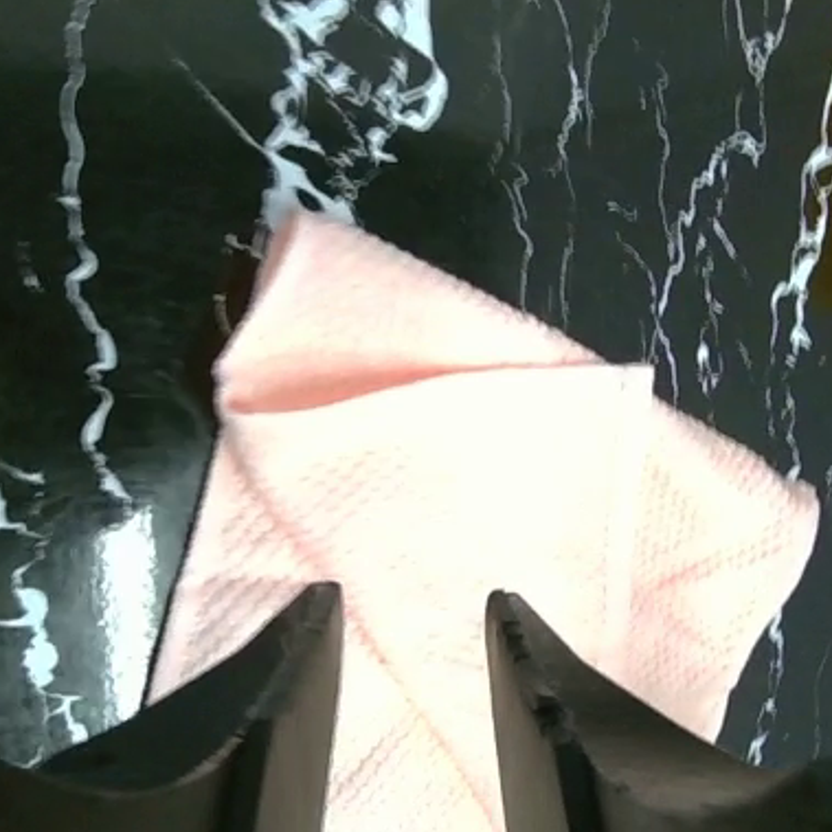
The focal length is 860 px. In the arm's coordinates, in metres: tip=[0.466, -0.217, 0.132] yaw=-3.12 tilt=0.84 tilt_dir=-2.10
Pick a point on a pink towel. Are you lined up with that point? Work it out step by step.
Pink towel: pixel (429, 453)
Spot straight below the gripper: (216, 498)
Gap right in the image ≈ 0.065 m
Gap up in the image ≈ 0.011 m
Image right, in the arm's axes = (cos(yaw), sin(yaw)) = (cos(-3.12), sin(-3.12)) = (-1.000, -0.022)
Image up, in the arm's axes = (-sin(yaw), cos(yaw)) = (0.022, -1.000)
Move = gap right × image right + gap up × image up = 0.065 × (-1.000, -0.022) + 0.011 × (0.022, -1.000) = (-0.065, -0.012) m
New position = tip + move = (0.466, -0.217) + (-0.065, -0.012) = (0.401, -0.229) m
Length of the move = √((-0.065)² + (-0.012)²) = 0.066 m
Lined up (within 0.02 m)? 0.066 ≥ 0.02, so no
